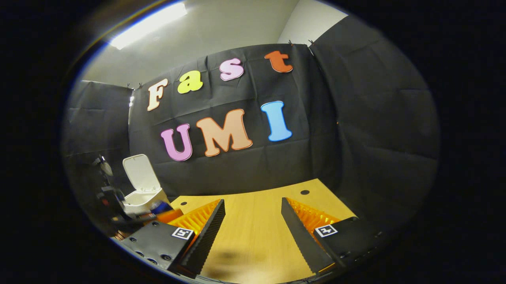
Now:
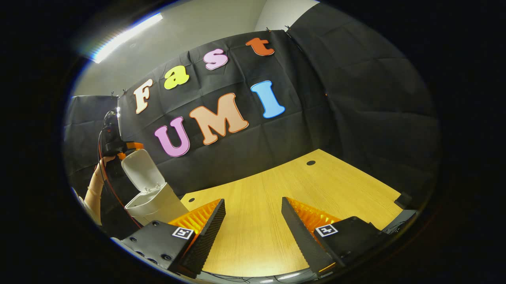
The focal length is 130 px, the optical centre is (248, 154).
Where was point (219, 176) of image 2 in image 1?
[214, 188]
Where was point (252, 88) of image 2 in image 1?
[262, 107]
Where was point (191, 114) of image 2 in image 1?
[198, 124]
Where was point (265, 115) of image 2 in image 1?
[270, 137]
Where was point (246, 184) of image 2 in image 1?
[237, 201]
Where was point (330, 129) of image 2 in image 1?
[334, 159]
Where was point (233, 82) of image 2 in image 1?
[244, 97]
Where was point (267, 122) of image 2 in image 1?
[271, 144]
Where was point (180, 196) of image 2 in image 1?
[172, 199]
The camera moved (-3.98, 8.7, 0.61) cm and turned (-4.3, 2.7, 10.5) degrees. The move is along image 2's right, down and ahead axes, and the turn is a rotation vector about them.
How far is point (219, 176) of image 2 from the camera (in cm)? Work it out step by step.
Match in image 1: (214, 188)
Lens distortion: too large to triangulate
Depth by eye ≈ 99.4 cm
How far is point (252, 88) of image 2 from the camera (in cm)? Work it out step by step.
Match in image 1: (262, 107)
Lens distortion: too large to triangulate
Depth by eye ≈ 79.0 cm
